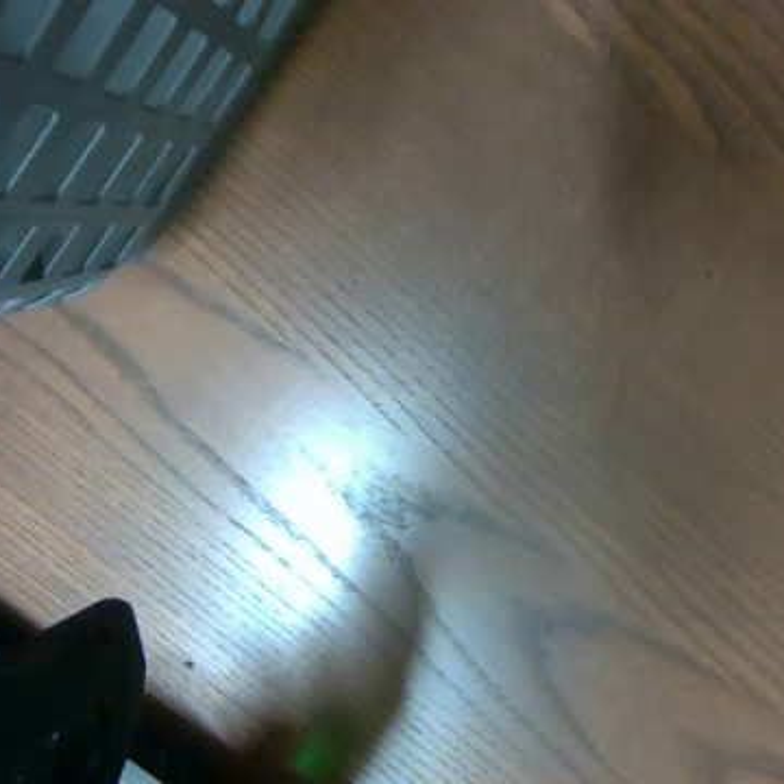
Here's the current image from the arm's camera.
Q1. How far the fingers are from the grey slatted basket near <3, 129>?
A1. About 0.164 meters straight-line.

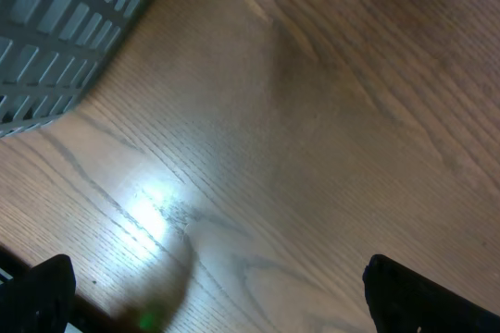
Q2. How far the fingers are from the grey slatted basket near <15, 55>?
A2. About 0.163 meters straight-line.

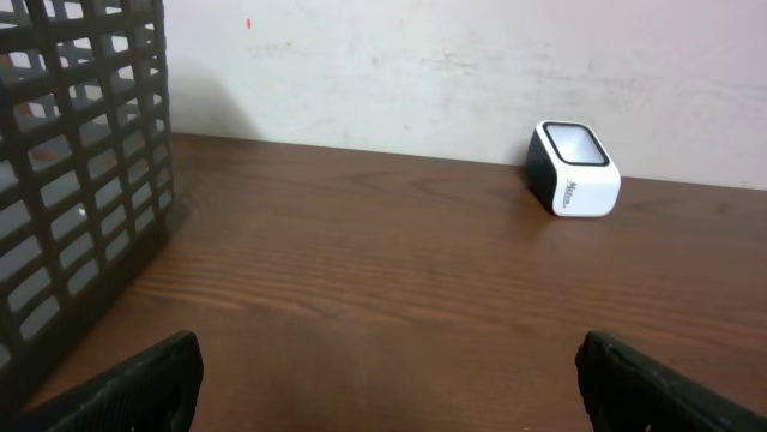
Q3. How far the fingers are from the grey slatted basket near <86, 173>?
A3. About 0.246 meters straight-line.

